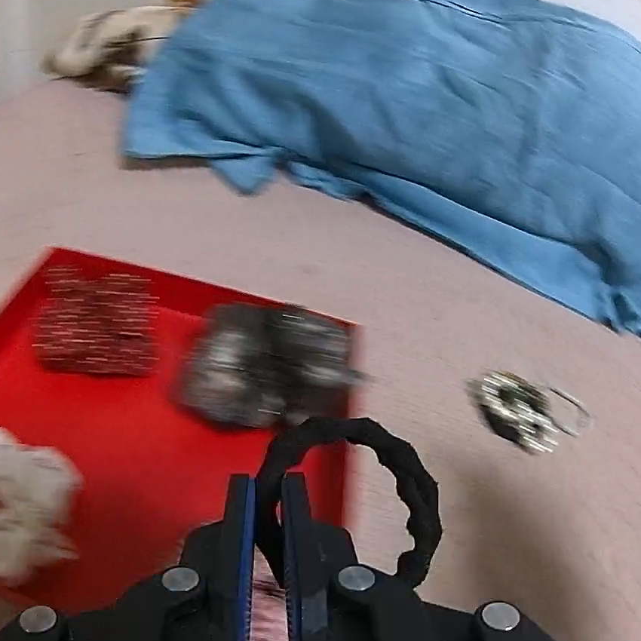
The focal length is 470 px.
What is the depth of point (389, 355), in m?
0.362
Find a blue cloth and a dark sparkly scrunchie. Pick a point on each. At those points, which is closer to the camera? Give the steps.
Blue cloth: at (462, 111), depth ≈ 45.4 cm
Dark sparkly scrunchie: at (266, 364), depth ≈ 27.1 cm
Depths: 27.1 < 45.4
Answer: dark sparkly scrunchie
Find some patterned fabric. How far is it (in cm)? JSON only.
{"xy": [123, 32], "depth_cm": 53.9}
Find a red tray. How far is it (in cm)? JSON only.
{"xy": [25, 368], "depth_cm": 27.0}
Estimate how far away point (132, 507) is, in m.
0.231
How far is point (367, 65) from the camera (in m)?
0.484
